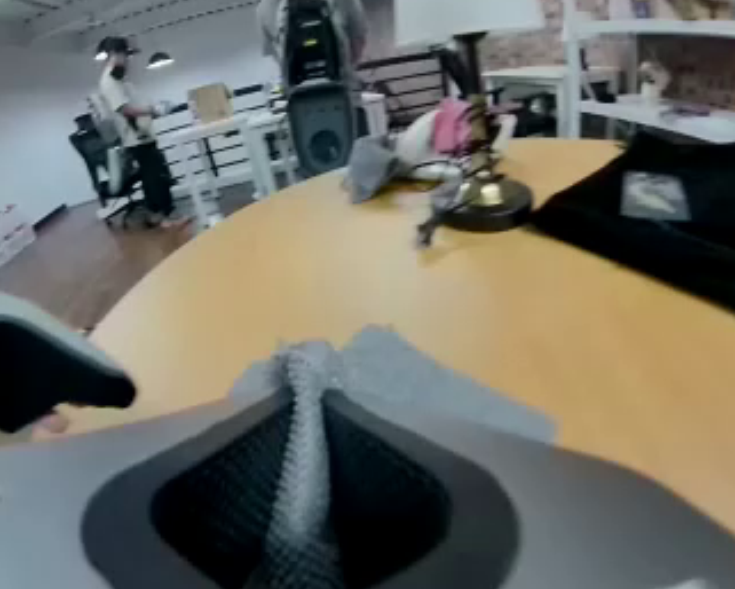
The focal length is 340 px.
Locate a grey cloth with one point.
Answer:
(305,425)

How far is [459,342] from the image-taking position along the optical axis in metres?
0.26

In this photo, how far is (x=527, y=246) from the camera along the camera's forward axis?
0.35 m

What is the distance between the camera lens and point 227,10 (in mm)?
4021

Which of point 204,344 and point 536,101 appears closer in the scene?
point 204,344

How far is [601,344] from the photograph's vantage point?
236 millimetres

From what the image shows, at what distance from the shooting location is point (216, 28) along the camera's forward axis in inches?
161.54

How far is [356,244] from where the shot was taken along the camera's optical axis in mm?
406

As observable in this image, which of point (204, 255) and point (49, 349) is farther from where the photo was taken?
point (204, 255)

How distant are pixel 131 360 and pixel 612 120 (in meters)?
3.06

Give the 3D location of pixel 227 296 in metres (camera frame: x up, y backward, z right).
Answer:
(-0.006, -0.341, -0.145)

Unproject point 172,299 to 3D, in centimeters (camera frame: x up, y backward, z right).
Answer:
(-1.1, -34.9, -21.6)

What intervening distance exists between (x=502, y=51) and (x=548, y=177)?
11.549 feet

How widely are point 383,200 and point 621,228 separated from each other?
0.31 metres

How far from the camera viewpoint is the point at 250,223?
0.49m

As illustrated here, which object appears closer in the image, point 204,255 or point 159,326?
point 159,326

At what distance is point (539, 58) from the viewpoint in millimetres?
2567

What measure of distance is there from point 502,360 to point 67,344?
0.27 meters
